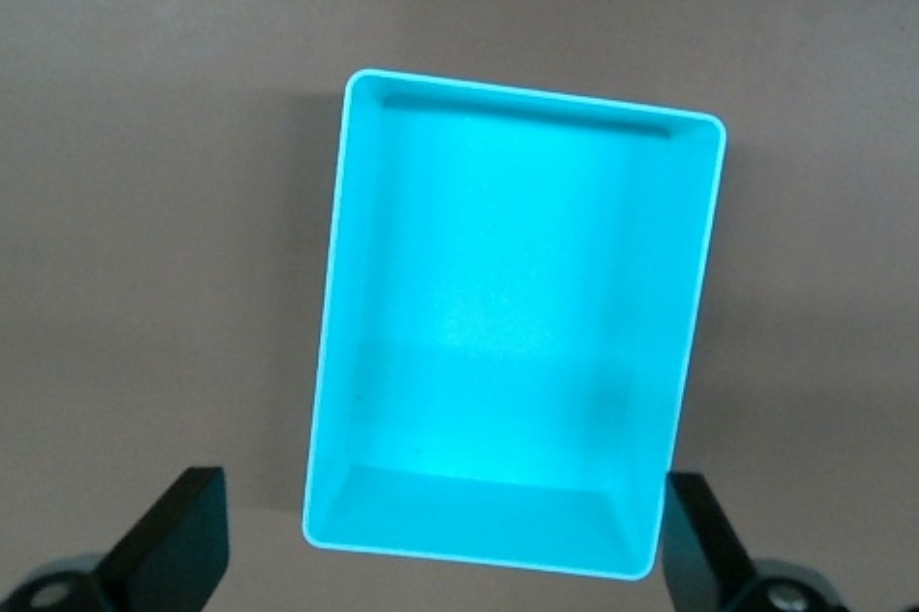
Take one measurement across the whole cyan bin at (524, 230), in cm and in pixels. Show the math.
Actual span: about 24.1 cm
Opposite edges: (325, 305), (687, 350)
Span in the image = sqrt((687 - 325)^2 + (350 - 305)^2) = 365 px
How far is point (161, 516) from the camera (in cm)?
12.7
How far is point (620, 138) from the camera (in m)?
0.566
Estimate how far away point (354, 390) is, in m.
0.570
